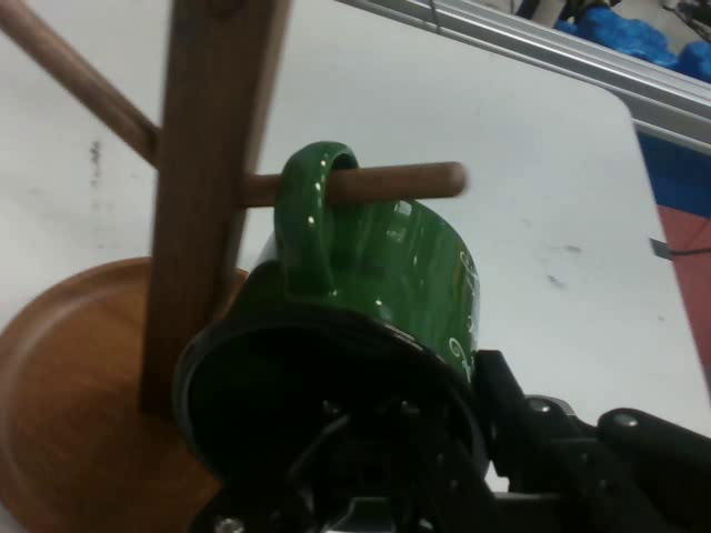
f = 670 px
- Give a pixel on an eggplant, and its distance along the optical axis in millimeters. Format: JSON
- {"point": null, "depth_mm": null}
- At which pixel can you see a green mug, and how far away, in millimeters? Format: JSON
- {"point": [411, 267], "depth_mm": 165}
